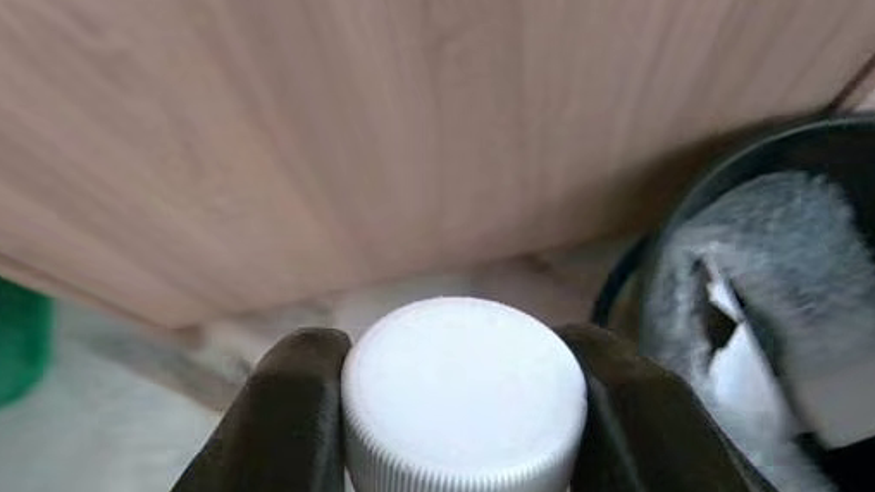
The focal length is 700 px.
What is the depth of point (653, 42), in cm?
38.5
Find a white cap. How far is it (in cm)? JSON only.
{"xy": [462, 391], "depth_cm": 8.2}
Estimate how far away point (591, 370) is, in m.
0.08
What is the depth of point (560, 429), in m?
0.08
